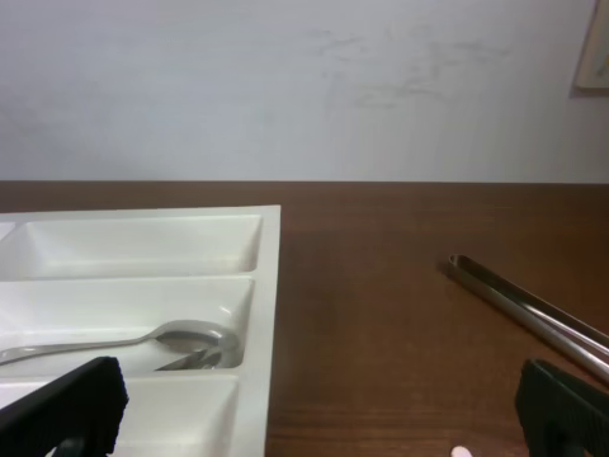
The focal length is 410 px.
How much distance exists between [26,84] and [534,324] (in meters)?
0.690

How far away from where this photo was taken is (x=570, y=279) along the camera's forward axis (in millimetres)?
406

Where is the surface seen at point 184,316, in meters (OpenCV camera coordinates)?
(-0.100, 0.074, 0.349)

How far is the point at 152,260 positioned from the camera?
43.9cm

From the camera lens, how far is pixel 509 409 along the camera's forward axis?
279mm

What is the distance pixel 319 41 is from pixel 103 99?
1.030ft

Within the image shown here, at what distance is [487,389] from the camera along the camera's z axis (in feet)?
0.965

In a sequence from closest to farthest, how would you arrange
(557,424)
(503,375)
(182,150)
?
(557,424) < (503,375) < (182,150)

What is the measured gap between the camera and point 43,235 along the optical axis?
0.425 metres

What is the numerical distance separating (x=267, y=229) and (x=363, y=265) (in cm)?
11.2

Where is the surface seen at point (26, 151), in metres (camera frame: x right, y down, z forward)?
(-0.421, -0.116, 0.630)

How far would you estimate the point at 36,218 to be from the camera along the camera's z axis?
16.80 inches

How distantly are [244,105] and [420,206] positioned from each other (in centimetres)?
28.2

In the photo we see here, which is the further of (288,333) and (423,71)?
(423,71)

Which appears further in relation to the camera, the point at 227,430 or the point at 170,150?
the point at 170,150

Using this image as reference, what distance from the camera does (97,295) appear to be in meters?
0.340

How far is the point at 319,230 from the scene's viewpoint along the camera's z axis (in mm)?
502

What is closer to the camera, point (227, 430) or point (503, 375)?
point (227, 430)

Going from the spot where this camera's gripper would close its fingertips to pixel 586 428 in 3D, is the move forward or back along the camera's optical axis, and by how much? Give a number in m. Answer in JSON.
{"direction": "back", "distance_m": 0.026}

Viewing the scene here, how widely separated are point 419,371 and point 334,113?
15.23 inches

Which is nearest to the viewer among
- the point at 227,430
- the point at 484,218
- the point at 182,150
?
the point at 227,430

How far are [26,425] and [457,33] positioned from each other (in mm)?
588

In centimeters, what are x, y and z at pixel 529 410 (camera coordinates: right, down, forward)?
(4.9, 4.0, 8.8)

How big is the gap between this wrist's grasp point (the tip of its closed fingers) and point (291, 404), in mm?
211

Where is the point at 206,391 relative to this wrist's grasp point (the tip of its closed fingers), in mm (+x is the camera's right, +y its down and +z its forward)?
(-61, 63, 151)

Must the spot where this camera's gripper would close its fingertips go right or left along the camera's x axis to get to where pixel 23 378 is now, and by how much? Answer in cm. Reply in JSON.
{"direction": "left", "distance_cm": 16.9}

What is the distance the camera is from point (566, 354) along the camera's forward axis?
0.317m
